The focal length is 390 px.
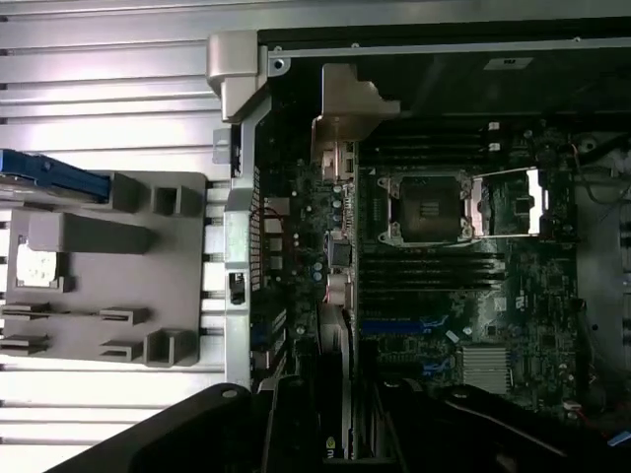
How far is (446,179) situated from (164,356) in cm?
33.2

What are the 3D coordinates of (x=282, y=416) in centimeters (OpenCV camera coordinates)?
(-0.7, 4.1, 9.0)

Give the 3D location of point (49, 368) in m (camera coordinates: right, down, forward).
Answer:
(-0.296, 0.142, 0.429)

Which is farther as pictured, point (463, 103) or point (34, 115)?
point (34, 115)

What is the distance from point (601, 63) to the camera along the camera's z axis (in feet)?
0.906

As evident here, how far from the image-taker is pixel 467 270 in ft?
1.254

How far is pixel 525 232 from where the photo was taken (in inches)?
14.98

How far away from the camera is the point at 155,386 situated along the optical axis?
1.363 ft

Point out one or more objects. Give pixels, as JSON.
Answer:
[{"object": "silvery folded bracket", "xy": [347, 103]}]

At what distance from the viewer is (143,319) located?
409 mm

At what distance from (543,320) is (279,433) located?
37.7 cm

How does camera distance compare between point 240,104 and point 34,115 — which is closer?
point 240,104

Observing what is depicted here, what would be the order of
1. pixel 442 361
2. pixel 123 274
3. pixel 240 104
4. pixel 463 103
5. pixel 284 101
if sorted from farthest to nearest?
pixel 123 274 → pixel 442 361 → pixel 463 103 → pixel 284 101 → pixel 240 104

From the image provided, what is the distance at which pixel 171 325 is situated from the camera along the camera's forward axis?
0.411 metres

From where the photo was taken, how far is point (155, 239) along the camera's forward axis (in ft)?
1.371

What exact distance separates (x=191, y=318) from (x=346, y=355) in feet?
1.020

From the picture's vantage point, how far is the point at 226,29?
42.5cm

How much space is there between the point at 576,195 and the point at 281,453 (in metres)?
0.421
